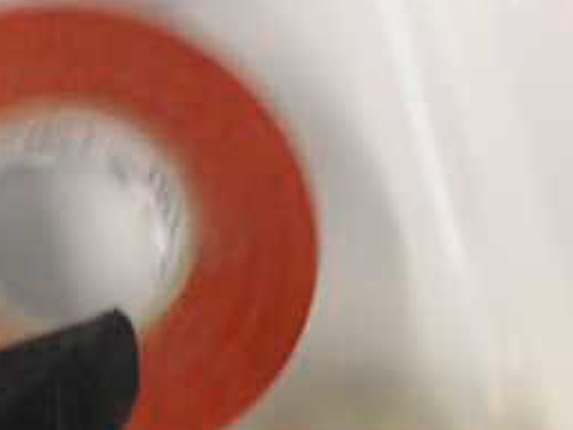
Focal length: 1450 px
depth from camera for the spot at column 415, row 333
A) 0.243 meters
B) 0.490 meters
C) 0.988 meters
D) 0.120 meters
A)
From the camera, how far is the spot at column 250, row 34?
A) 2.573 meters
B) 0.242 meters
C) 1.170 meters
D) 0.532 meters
B)
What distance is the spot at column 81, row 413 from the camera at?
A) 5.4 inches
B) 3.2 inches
A)
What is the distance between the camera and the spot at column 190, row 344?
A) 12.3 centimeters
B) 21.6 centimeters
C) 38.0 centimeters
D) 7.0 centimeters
B)
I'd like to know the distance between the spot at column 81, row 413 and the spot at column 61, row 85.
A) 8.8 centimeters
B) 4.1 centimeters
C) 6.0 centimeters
A)
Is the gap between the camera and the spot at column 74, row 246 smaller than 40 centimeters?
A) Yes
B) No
A)
